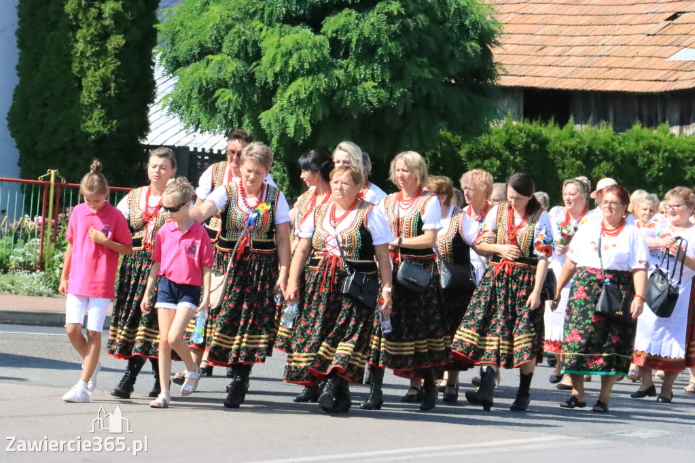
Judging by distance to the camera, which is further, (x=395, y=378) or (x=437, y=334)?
(x=395, y=378)

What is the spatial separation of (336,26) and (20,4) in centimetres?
999

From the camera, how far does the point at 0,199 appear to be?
97.2ft

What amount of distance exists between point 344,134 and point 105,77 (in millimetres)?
6981

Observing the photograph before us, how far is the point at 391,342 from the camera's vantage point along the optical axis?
1448 centimetres

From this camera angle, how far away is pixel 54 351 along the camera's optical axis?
1865cm

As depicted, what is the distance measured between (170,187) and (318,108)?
13855mm

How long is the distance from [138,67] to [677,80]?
47.4 ft

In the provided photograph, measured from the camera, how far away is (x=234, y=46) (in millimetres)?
27976

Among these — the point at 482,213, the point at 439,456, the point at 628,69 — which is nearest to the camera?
the point at 439,456

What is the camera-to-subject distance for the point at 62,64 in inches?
1345

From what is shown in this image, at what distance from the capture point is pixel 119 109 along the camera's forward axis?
112 feet

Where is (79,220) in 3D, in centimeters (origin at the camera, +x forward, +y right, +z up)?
(1387, -191, 8)

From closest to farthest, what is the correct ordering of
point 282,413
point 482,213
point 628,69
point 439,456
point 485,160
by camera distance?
point 439,456
point 282,413
point 482,213
point 485,160
point 628,69

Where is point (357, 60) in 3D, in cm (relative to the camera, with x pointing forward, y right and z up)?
(2773, 14, 244)

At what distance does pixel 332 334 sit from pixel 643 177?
83.9 feet

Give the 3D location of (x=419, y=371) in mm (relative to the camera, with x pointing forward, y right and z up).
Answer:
(14682, 544, -1057)

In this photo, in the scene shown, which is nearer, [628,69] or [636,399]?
[636,399]

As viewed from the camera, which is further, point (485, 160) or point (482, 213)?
point (485, 160)

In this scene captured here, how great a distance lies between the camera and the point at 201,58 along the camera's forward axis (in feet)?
97.6

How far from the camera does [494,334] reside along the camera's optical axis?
15.1 m

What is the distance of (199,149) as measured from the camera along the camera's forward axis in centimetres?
4159

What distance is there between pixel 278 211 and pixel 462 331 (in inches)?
79.3
